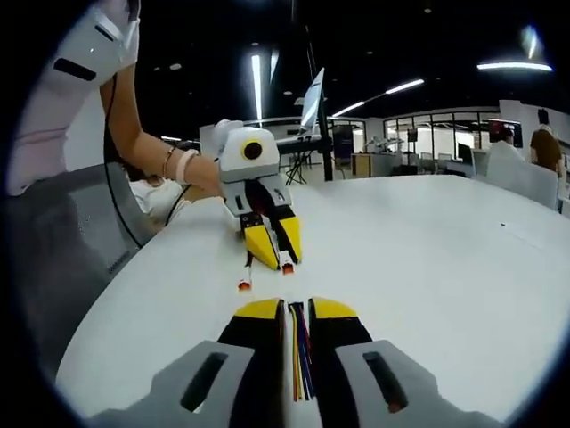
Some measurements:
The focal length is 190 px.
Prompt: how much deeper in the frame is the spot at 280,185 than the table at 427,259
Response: 0.09 m.

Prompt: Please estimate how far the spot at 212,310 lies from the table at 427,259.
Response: 0.21 m.

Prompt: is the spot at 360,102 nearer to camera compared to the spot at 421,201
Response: No.

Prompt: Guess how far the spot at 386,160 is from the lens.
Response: 4.31 m.

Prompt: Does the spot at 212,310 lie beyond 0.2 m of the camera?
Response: No.

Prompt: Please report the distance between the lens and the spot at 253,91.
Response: 3.53 m.

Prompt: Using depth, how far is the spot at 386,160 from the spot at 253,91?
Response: 3.70 m.

